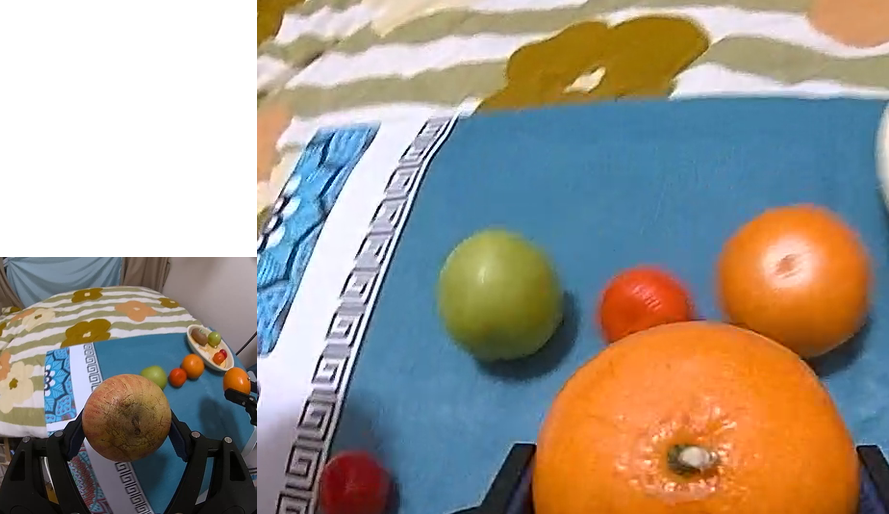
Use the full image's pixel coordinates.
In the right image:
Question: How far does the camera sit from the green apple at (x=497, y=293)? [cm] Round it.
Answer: around 22cm

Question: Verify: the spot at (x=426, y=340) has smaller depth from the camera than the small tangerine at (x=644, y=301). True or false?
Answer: false

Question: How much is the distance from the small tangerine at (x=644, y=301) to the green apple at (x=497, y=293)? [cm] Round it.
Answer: around 5cm

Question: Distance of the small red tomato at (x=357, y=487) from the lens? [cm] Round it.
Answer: around 21cm

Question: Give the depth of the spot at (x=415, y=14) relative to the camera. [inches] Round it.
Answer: around 36in

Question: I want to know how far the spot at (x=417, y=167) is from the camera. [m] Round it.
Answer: around 0.36m

